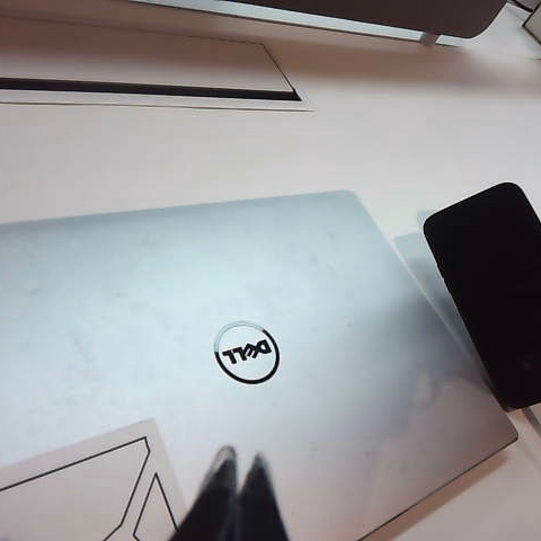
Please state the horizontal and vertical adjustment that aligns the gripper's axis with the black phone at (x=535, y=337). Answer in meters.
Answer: right by 0.182 m and down by 0.140 m
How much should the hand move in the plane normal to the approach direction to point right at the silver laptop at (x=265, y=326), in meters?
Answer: left by 0.009 m and down by 0.103 m
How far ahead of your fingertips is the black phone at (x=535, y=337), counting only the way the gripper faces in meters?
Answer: 0.237 m
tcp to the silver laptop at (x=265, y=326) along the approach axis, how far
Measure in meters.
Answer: 0.195 m
